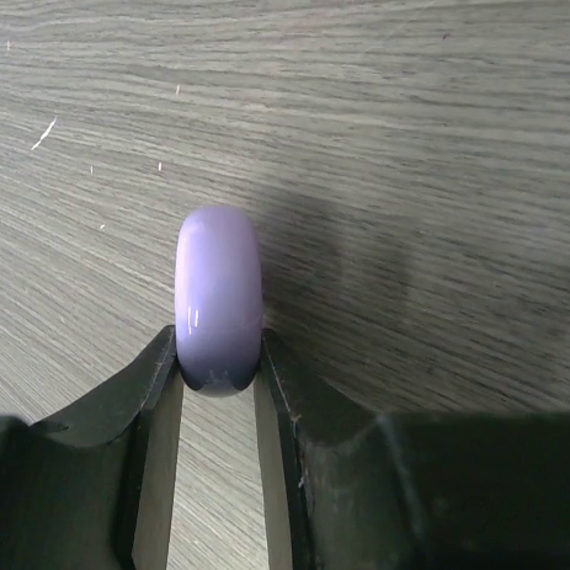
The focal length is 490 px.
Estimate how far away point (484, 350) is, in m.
0.11
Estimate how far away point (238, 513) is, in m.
0.17
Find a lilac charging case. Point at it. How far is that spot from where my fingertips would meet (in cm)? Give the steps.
Where the fingertips would meet: pixel (218, 338), depth ~ 14.9 cm
Lilac charging case: pixel (217, 256), depth ~ 10.7 cm
Forward = object depth - fingertip depth = 10.7 - 14.9 = -4.2 cm
Right of the fingertips ~ 0.0 cm
Down from the fingertips ~ -2.3 cm
Straight-line distance = sqrt(forward**2 + right**2 + down**2) = sqrt((-4.2)**2 + 0.0**2 + (-2.3)**2) = 4.8 cm
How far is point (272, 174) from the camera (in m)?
0.14
